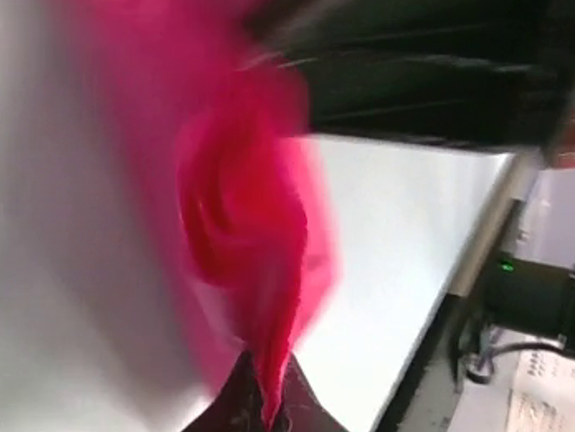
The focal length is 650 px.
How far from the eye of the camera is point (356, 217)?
0.285 metres

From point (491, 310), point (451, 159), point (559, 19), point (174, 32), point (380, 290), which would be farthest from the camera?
point (491, 310)

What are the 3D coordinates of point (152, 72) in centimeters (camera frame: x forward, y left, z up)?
(15.4, 3.1, 3.3)

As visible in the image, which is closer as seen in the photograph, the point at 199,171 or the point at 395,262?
the point at 199,171

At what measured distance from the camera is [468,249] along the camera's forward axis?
1.652ft

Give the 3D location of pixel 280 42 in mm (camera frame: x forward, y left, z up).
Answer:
(149, 2, 38)

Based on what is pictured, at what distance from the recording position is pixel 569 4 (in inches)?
5.26

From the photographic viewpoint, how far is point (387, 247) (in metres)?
0.333

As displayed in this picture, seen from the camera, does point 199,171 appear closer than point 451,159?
Yes

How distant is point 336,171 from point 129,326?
0.123 meters

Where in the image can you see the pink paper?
(243, 201)

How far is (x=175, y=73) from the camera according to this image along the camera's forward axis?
15.9cm

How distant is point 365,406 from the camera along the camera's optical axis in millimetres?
344

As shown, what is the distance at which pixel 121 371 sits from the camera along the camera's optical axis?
0.521ft

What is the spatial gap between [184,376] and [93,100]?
0.083m

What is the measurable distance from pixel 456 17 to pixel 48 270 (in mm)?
104

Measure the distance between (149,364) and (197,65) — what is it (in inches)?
3.05

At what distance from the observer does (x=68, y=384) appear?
14.3cm
